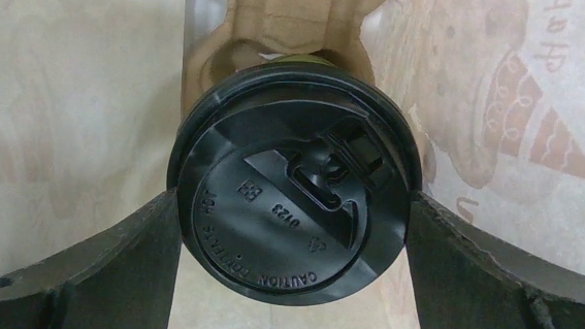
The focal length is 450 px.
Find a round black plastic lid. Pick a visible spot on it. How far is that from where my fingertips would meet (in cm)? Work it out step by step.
Where the fingertips would meet: at (294, 200), depth ≈ 15.0 cm
Round black plastic lid: at (293, 171), depth ≈ 13.9 cm
Forward = object depth - fingertip depth = 13.9 - 15.0 = -1.1 cm
Right of the fingertips ≈ 0.0 cm
Down from the fingertips ≈ -1.0 cm
Straight-line distance = sqrt(forward^2 + right^2 + down^2) = sqrt((-1.1)^2 + 0.0^2 + (-1.0)^2) = 1.5 cm
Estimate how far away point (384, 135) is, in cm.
13.5
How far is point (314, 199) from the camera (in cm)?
14.2
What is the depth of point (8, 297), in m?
0.06
